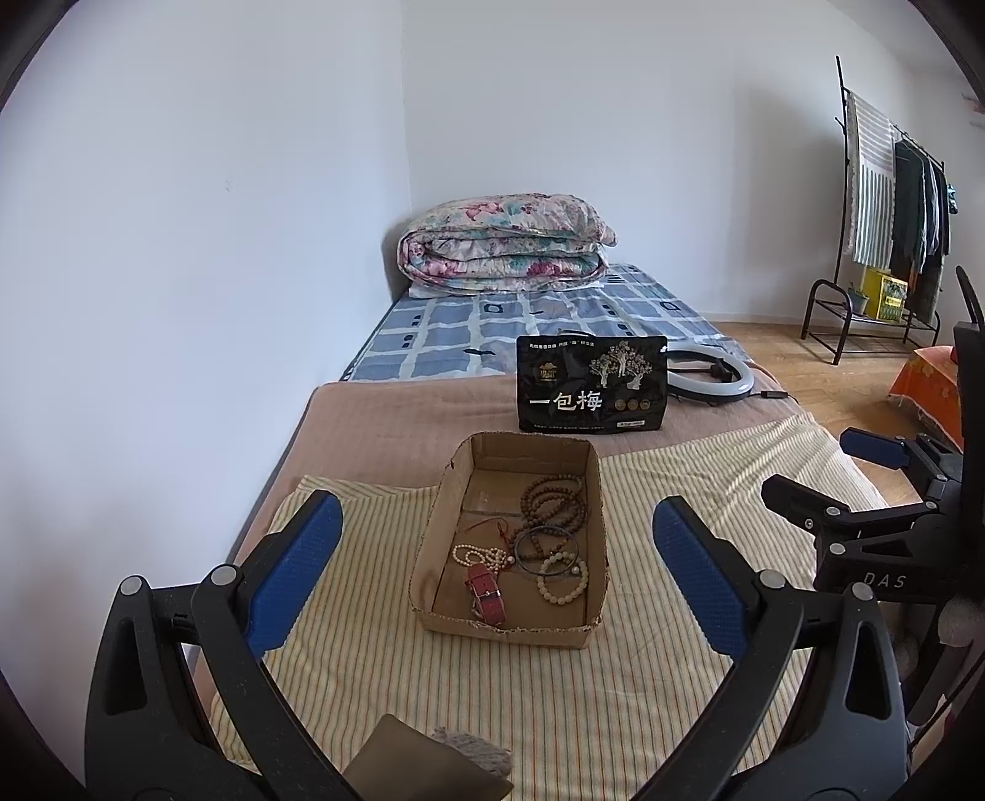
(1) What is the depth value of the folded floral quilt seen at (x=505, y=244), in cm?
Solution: About 120.5 cm
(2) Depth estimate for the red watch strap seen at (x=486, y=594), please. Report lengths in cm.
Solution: About 29.6 cm
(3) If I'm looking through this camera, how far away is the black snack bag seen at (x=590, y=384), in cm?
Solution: About 56.3 cm
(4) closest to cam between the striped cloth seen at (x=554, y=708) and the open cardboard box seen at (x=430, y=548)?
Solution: The striped cloth
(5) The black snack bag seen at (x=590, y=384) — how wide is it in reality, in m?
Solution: About 0.152 m
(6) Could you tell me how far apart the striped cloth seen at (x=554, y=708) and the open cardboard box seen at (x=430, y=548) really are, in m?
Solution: About 0.203 m
